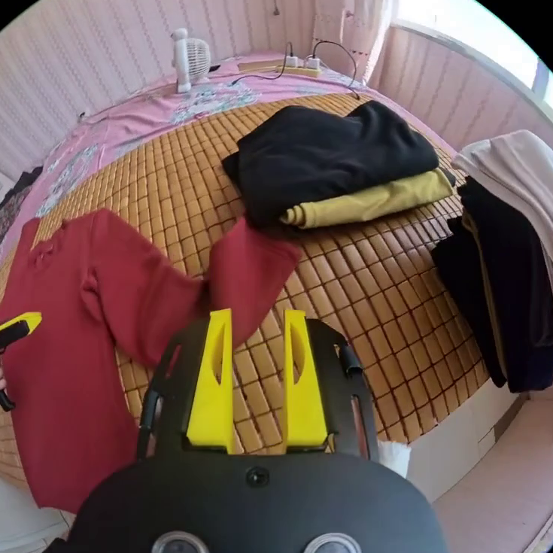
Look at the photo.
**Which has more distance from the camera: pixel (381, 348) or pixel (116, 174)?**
It would be pixel (116, 174).

